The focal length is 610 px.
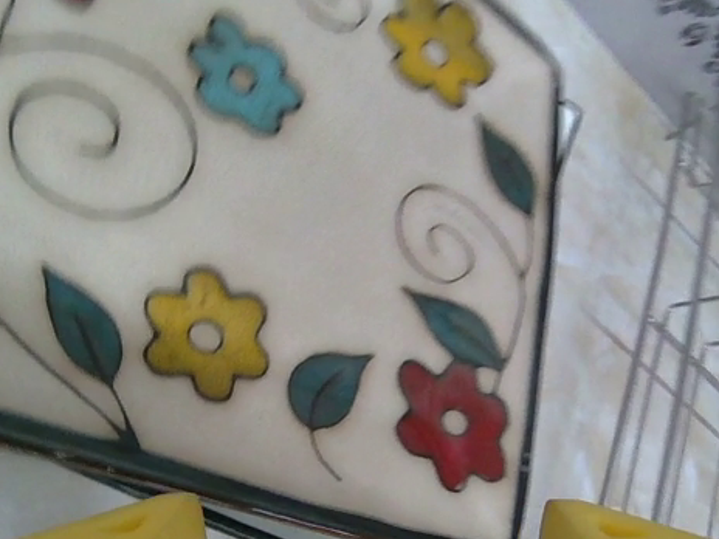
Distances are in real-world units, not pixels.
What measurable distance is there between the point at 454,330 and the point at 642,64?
0.27m

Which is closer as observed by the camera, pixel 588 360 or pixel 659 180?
pixel 588 360

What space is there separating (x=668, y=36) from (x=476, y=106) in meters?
0.20

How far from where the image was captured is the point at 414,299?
0.20 meters

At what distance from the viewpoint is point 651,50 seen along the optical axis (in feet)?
1.21

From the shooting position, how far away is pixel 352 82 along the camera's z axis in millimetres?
215

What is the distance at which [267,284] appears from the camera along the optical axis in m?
0.18

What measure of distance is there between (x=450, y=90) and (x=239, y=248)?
0.358ft

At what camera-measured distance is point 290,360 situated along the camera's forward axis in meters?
0.17

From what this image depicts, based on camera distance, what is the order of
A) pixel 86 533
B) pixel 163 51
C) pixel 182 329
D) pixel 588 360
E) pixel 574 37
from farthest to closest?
pixel 574 37 > pixel 588 360 > pixel 163 51 > pixel 182 329 > pixel 86 533

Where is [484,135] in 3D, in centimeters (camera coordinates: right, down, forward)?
(4.8, -5.1, 23.7)

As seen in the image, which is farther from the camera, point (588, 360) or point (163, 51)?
point (588, 360)

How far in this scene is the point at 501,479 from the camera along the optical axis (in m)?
0.19

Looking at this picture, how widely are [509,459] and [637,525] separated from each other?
11.7 centimetres

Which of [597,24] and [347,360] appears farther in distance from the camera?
[597,24]

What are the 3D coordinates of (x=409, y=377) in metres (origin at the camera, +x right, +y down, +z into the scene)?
(0.016, 0.033, 0.187)

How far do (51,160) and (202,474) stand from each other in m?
0.09

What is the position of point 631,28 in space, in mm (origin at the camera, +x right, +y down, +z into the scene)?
(161, -142, 364)

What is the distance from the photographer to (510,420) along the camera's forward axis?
197mm

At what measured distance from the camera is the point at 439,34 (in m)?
0.24

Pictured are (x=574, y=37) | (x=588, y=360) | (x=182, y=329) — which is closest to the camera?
(x=182, y=329)

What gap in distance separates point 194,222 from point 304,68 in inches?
2.70

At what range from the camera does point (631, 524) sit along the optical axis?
0.259 feet
